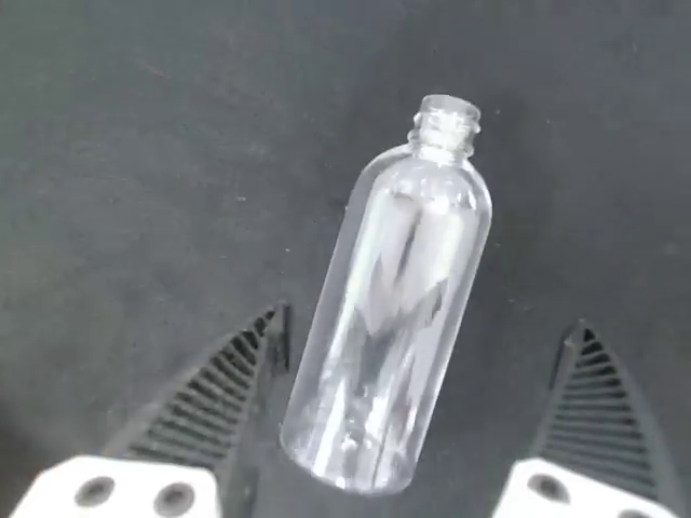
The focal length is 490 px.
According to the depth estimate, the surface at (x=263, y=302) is 16.6 cm from the camera.
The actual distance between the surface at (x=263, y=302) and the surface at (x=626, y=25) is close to 13.9 cm.
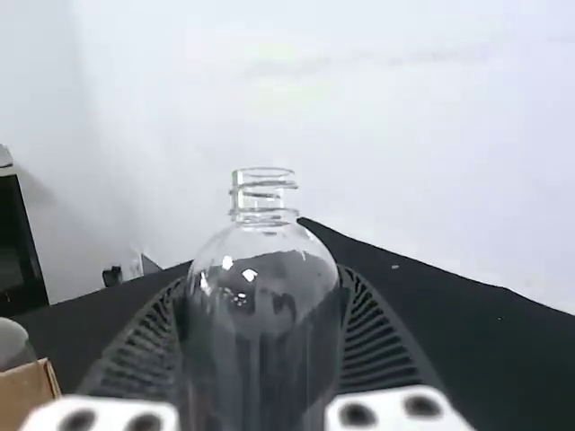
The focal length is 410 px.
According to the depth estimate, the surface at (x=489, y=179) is 44.7 cm from the camera.
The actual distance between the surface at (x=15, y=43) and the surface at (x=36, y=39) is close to 8.0 cm.
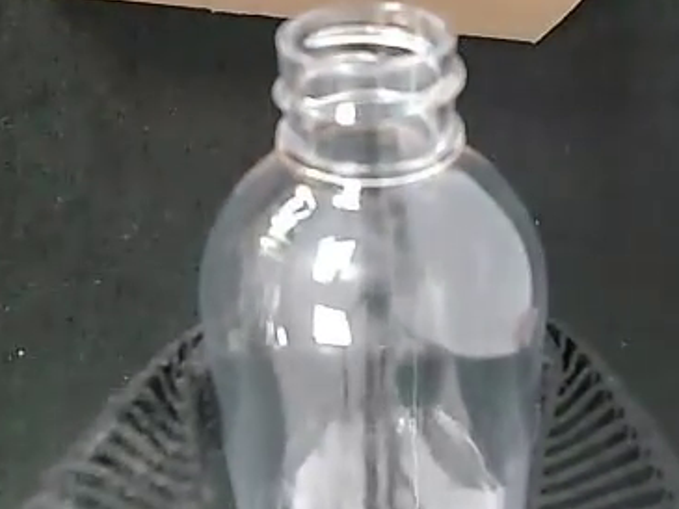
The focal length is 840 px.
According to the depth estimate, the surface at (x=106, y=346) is 24.8 cm from the camera.
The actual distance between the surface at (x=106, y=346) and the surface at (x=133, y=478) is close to 15.4 cm.
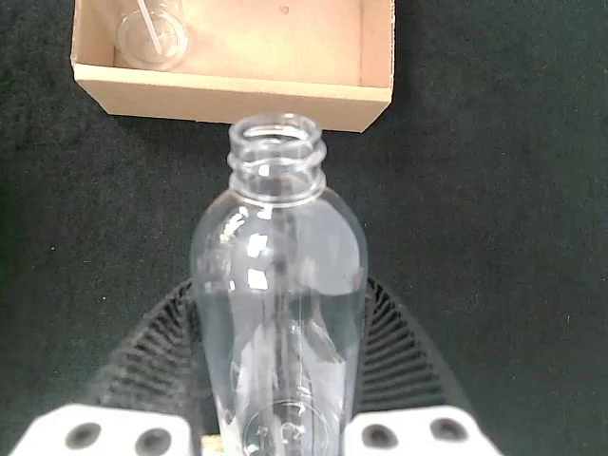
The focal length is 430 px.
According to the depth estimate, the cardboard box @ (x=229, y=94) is 20.5 cm from the camera.
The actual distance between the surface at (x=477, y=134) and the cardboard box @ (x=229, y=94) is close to 16.0 cm.
